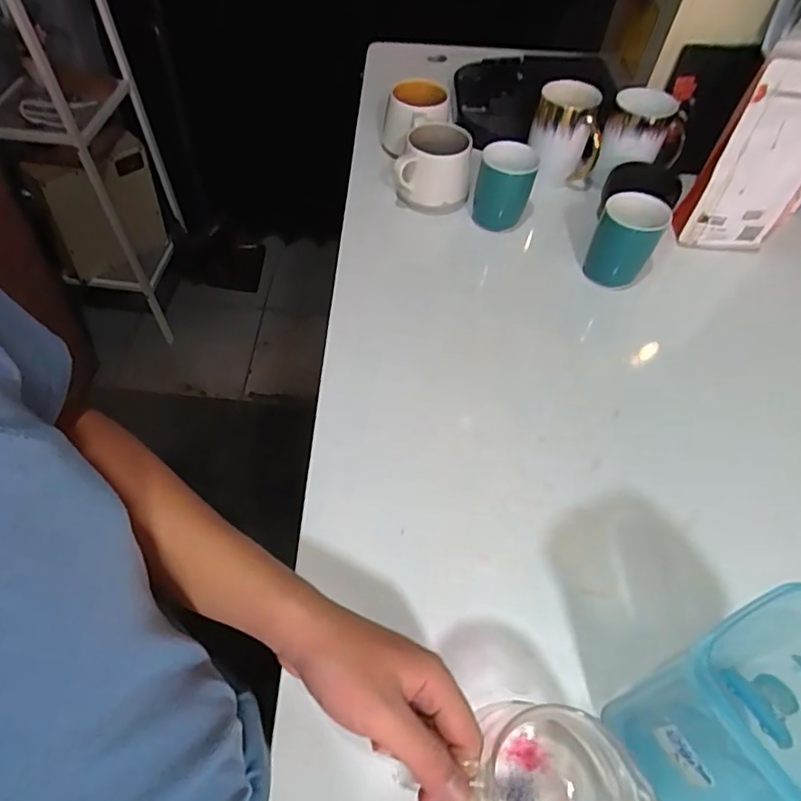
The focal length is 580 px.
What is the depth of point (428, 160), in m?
0.68
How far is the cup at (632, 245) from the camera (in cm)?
63.1
